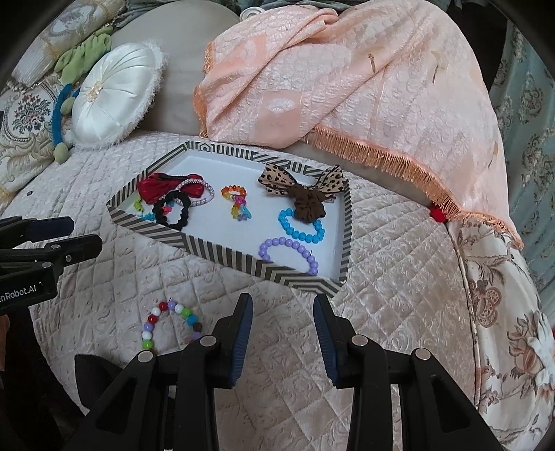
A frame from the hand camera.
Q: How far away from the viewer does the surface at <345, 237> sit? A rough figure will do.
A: 271 mm
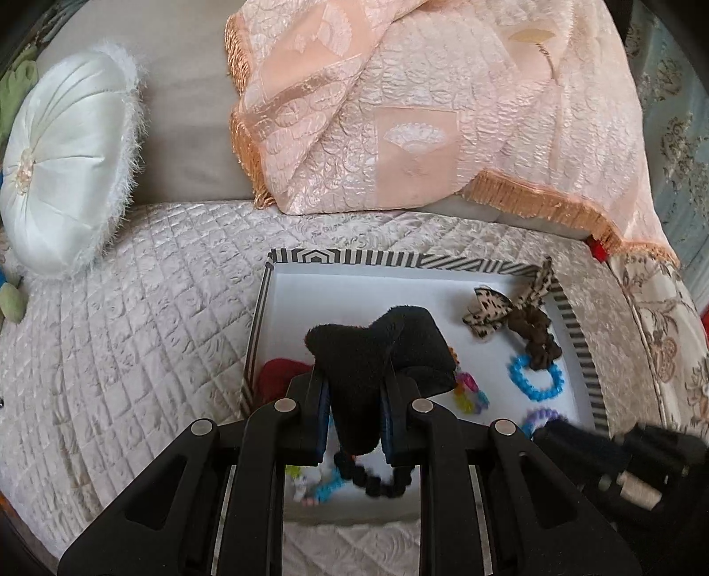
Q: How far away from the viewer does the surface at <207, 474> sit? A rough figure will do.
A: 52 mm
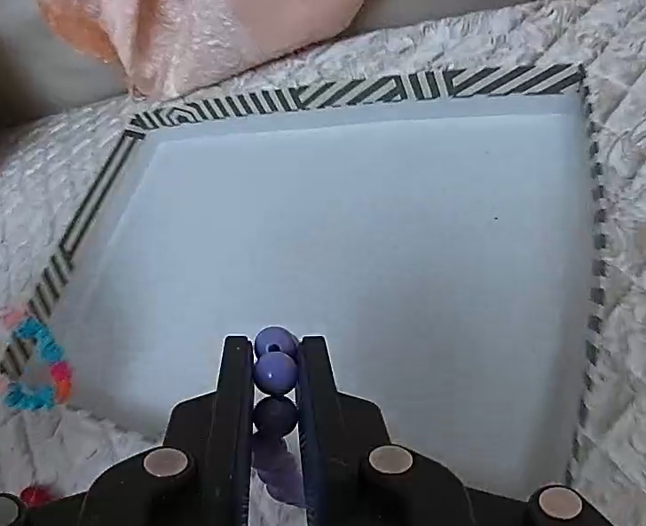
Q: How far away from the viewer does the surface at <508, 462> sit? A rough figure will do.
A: 209 mm
